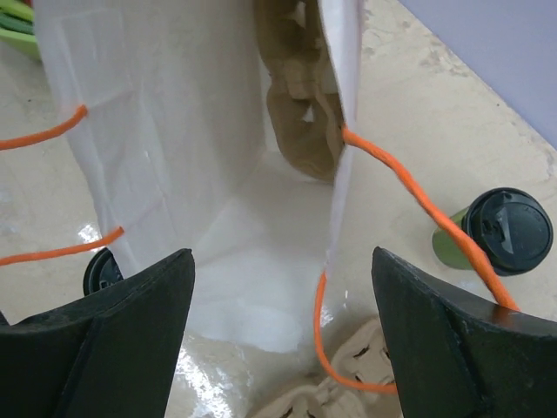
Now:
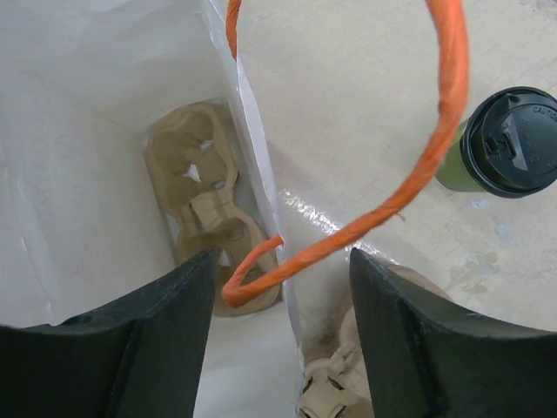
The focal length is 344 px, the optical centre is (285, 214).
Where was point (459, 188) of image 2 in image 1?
[453, 264]
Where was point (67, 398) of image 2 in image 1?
on the gripper
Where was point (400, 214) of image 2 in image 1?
hidden
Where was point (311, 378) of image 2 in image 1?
[291, 408]
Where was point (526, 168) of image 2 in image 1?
[512, 252]
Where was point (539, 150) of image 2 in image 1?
[523, 240]
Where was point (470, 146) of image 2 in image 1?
[470, 224]
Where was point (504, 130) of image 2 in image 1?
[498, 218]
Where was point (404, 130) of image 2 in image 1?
[413, 207]
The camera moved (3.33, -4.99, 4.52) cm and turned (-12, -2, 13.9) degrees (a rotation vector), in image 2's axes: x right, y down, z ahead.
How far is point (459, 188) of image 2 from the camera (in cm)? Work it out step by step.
Same point in image 1: (453, 264)
Lens distortion: small
Corrected for the turn = (453, 264) rotated by (12, 2, -13.9) degrees = (467, 148)
Parallax in y = 148 - 188 = -40 px
Pixels from centre = 148 - 214 = -66 px
Depth = (focal length * move down - pixels from centre * move ahead) / parallax = (344 * (-4.99) - (-66) * 4.52) / (-40) = (-1716.56 - (-298.32)) / (-40) = -1418.24 / (-40) = 35.5 cm
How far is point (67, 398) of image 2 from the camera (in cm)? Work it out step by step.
Same point in image 1: it moves with the camera, so can't triangulate
Depth by eye ~ 5.4 cm
